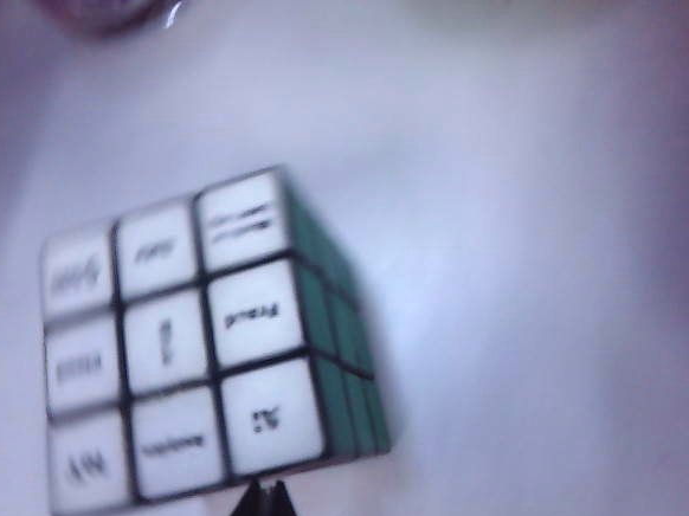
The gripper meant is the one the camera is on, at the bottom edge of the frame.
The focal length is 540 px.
Teleop question: on the wrist feed, do I drive up or down to aim at the cube at (210, 344)?

Up.

how much further forward from the fingertips to the cube at (210, 344)
I need it in m.

About 0.020 m.

How far must I translate sideways so my jaws align with the cube at (210, 344), in m?

0.012 m left.

